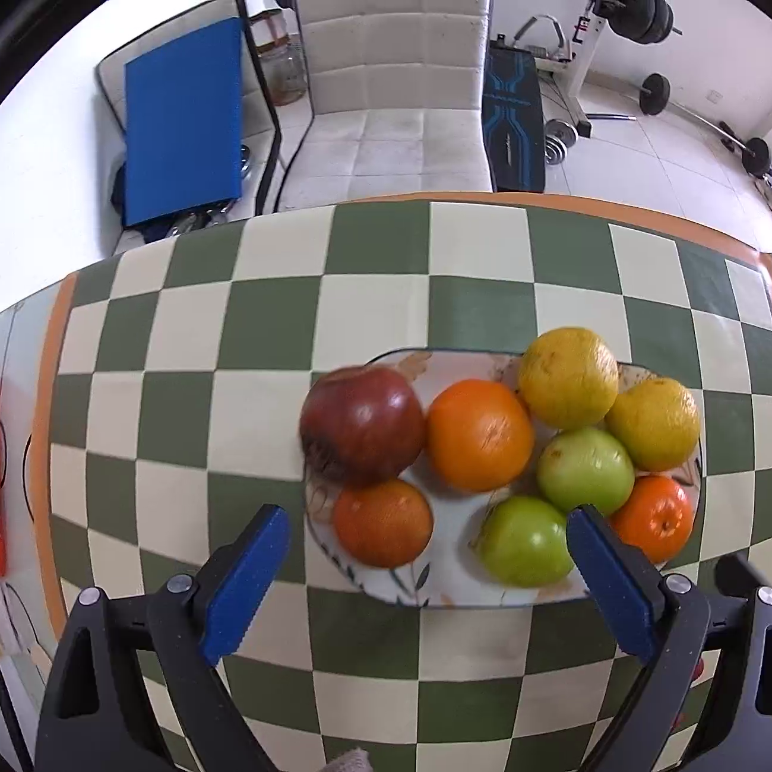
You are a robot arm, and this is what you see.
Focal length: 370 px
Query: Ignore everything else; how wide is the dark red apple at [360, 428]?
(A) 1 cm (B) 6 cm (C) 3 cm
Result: (B) 6 cm
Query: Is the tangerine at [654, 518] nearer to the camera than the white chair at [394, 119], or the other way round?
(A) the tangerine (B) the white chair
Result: (A) the tangerine
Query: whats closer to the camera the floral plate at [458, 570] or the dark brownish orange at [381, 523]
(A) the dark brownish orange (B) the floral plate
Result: (A) the dark brownish orange
